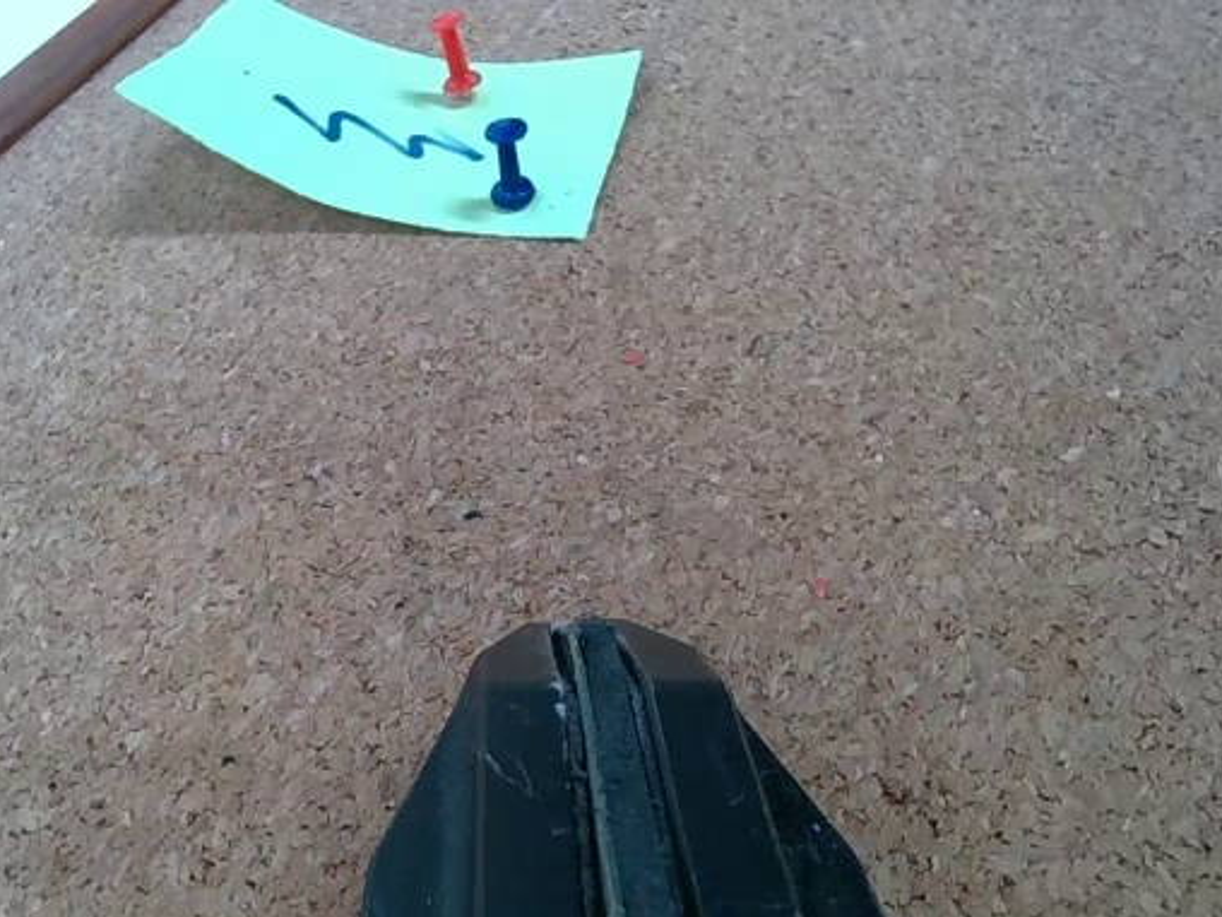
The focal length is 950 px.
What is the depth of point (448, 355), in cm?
14.1
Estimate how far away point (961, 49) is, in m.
0.17
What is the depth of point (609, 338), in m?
0.14
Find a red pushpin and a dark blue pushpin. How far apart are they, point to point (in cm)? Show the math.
Red pushpin: at (448, 39), depth ≈ 17.0 cm
Dark blue pushpin: at (508, 164), depth ≈ 15.3 cm
Difference in the image plane ≈ 3.3 cm
Depth difference = 17.0 − 15.3 = 1.7 cm
Straight-line distance = √(difference in the image plane² + depth difference²) = √(3.3² + 1.7²) = 3.7 cm
